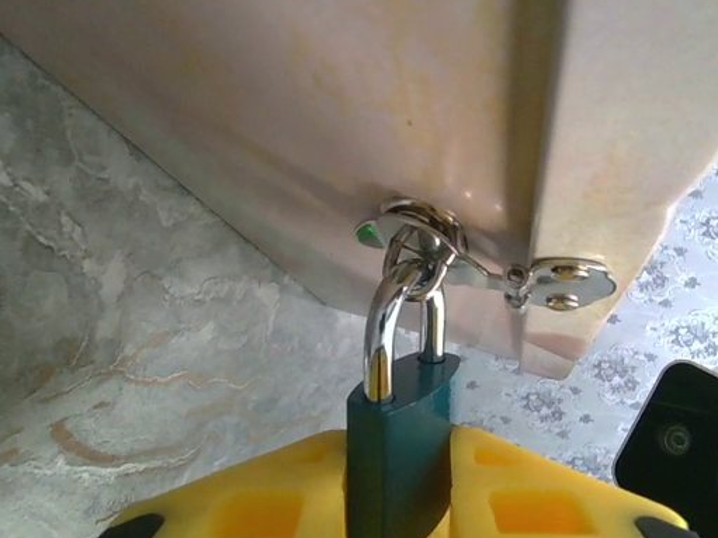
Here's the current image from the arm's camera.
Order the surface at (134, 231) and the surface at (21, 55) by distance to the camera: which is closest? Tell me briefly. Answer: The closer one is the surface at (21, 55).
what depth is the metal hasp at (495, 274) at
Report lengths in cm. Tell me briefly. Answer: I'd say 8.7 centimetres.
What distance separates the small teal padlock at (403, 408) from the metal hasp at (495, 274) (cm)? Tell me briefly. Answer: 2.6 centimetres
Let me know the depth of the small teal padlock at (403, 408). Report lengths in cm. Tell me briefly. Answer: Maybe 7.6 centimetres.
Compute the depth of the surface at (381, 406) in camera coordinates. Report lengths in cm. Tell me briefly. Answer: Approximately 7.5 centimetres.
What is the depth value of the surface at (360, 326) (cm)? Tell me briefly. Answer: I'd say 24.5 centimetres.
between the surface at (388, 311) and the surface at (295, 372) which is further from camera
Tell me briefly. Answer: The surface at (295, 372) is farther.
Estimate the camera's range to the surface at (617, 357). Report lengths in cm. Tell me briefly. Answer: The camera is 58.3 centimetres from the surface at (617, 357).
